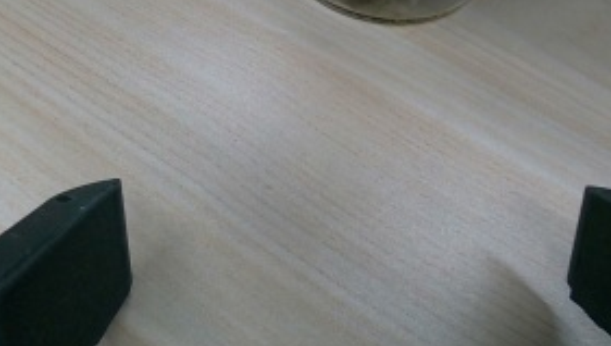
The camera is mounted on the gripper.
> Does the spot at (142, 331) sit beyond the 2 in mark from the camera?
yes
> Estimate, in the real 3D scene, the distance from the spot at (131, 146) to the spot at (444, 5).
Roughly 9.5 cm in a straight line.
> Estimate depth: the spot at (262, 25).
It's 13.4 cm away.
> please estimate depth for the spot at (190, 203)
Somewhere near 10.7 cm.
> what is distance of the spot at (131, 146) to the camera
The camera is 11.3 cm from the spot at (131, 146).
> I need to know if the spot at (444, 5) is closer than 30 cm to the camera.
yes
